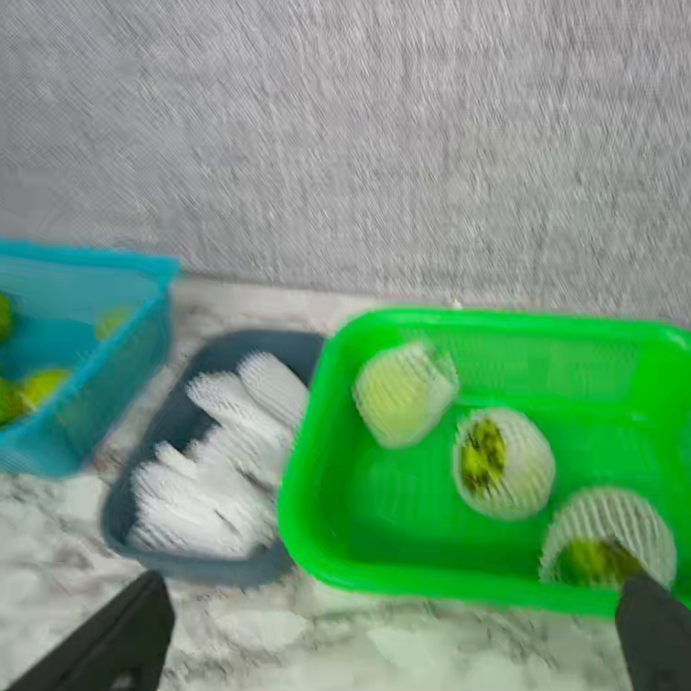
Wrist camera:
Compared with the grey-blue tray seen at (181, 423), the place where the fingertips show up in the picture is lower.
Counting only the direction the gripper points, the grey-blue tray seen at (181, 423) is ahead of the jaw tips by 0.316 meters.
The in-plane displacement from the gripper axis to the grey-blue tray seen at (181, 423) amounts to 0.227 meters to the left and 0.184 meters down.
